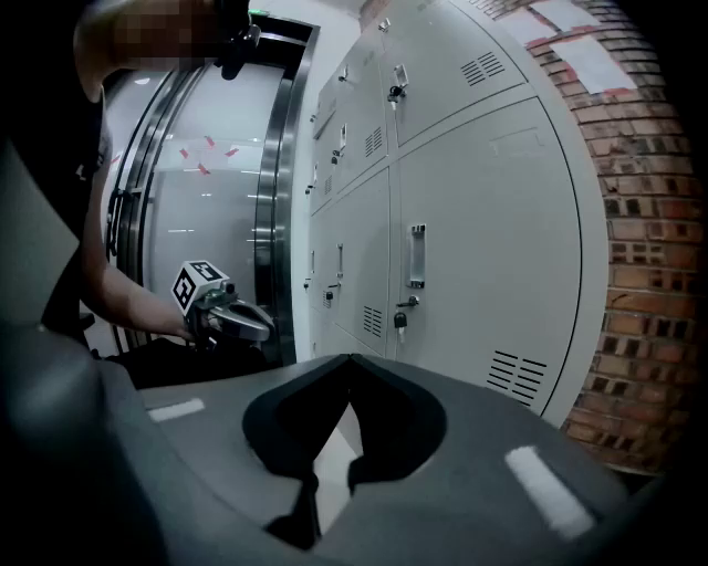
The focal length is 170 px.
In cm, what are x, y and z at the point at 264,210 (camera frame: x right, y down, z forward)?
(-49.5, -39.1, 82.9)

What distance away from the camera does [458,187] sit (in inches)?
8.05

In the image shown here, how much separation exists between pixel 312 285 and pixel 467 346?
2.247 ft

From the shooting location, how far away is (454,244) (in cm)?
22.0

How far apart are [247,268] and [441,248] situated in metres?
0.955

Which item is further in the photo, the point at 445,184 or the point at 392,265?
the point at 392,265

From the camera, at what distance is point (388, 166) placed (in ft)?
1.062

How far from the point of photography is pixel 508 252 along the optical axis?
0.157 meters

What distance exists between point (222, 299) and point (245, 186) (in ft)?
2.932

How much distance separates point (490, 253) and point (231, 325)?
38.6cm

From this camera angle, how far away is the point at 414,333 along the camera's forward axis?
0.934ft

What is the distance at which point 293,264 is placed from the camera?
81.2 cm

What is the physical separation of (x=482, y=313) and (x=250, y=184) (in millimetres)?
1161

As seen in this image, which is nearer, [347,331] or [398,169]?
[398,169]

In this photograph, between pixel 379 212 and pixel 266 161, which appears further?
pixel 266 161

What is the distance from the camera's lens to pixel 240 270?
2.737ft

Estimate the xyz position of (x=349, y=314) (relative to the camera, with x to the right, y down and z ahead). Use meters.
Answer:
(-0.014, 0.101, 0.487)

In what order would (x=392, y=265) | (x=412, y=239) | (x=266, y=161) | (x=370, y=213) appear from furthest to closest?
(x=266, y=161), (x=370, y=213), (x=392, y=265), (x=412, y=239)

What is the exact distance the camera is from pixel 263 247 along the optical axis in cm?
84.3

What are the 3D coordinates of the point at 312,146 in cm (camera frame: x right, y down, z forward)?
(-23.4, -76.5, 78.6)

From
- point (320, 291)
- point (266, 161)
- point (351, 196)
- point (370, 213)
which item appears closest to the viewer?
point (370, 213)

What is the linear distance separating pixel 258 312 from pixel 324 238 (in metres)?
0.433

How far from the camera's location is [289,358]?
2.718 ft
